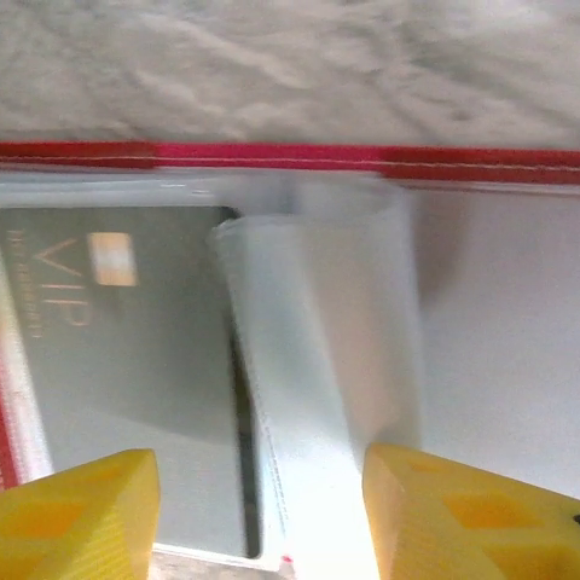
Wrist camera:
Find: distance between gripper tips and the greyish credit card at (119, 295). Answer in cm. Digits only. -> 4.7
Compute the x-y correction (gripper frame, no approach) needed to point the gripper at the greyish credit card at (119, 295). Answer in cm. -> left by 3.1, then up by 2.7
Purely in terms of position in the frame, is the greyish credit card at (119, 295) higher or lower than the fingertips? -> higher
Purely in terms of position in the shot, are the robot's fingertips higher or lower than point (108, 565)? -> higher
